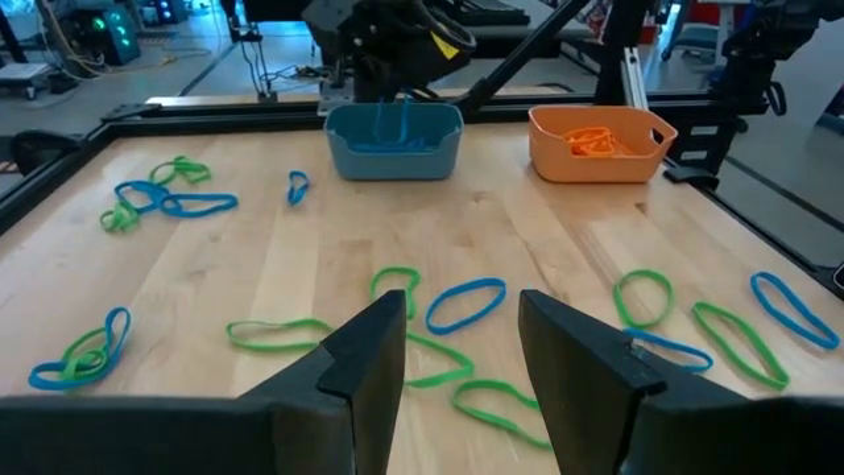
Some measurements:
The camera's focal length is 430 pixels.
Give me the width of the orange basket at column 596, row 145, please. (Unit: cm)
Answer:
Approx. 15.2 cm.
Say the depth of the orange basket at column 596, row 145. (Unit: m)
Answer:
Approx. 0.490 m.
